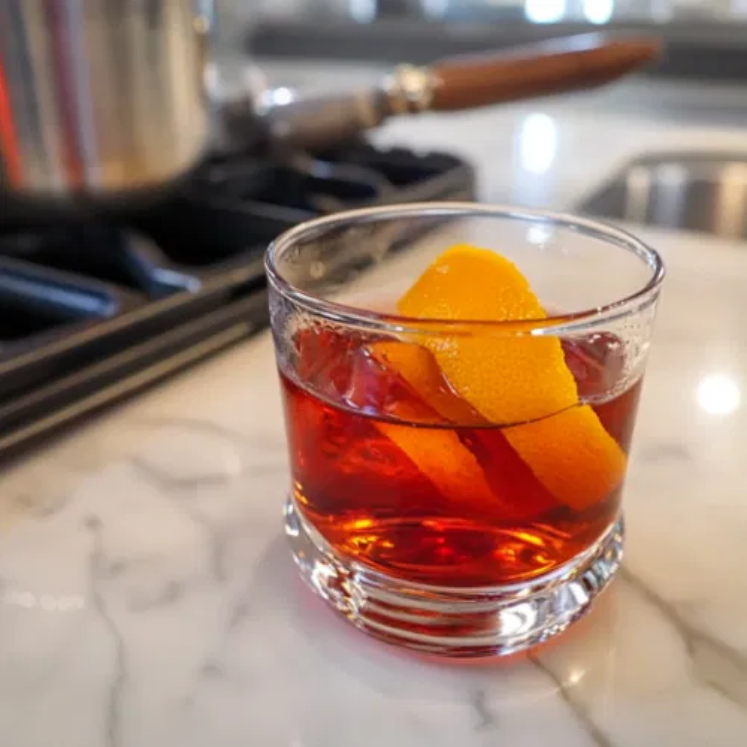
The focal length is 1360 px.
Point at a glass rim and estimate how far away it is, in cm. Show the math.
Pixel: (465, 324)
Edge pixels: (265, 265), (662, 277)
Apparent size = √((662 - 265)² + (277 - 265)²) = 397 px
True size ≈ 8.9 cm
Distance = focal length × true size / apparent size = 1360 × 8.9 / 397 = 30.5 cm
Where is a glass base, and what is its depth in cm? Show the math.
Pixel: (453, 605)
Edge pixels: (304, 578), (590, 605)
Apparent size = √((590 - 304)² + (605 - 578)²) = 287 px
True size ≈ 6.6 cm
Distance = focal length × true size / apparent size = 1360 × 6.6 / 287 = 31.3 cm
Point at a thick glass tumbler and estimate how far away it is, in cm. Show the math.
Pixel: (459, 414)
Edge pixels: (454, 652), (463, 203)
Apparent size = √((463 - 454)² + (652 - 203)²) = 449 px
True size ≈ 10.3 cm
Distance = focal length × true size / apparent size = 1360 × 10.3 / 449 = 31.2 cm
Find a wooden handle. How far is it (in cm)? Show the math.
Pixel: (538, 70)
Edge pixels: (434, 88), (661, 47)
Apparent size = √((661 - 434)² + (88 - 47)²) = 231 px
True size ≈ 10.0 cm
Distance = focal length × true size / apparent size = 1360 × 10.0 / 231 = 58.9 cm
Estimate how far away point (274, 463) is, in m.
0.380
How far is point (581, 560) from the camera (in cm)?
32.0
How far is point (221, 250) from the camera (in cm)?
52.9
